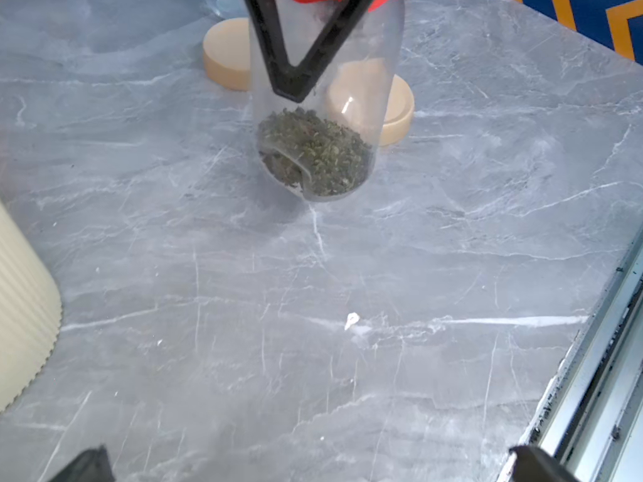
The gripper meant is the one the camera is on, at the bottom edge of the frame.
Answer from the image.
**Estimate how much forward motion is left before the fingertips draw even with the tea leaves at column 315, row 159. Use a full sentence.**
The forward distance from the fingertips along the approach axis to the tea leaves at column 315, row 159 is 6.7 in.

